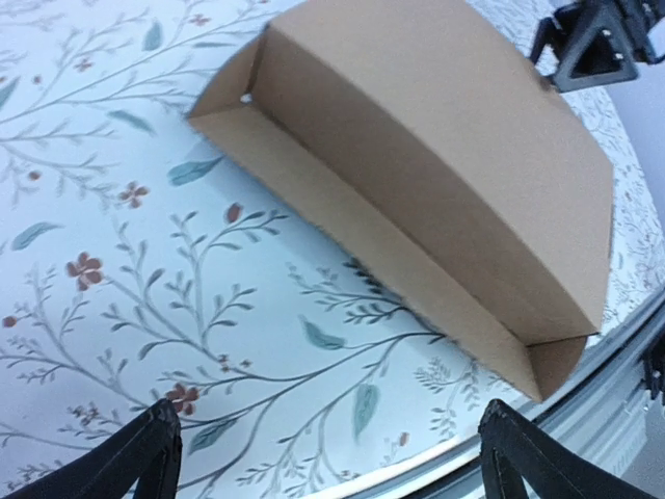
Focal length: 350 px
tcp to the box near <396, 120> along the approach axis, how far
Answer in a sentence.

Only counting the approach direction, the box near <396, 120> is forward of the fingertip plane by 0.103 m.

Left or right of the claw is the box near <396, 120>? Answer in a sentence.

Relative to the gripper, the box near <396, 120> is on the right.

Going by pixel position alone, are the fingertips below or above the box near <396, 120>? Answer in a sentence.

In the picture, the fingertips are below the box near <396, 120>.

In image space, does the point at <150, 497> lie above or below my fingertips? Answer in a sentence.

The point at <150, 497> appears below the fingertips in the image.

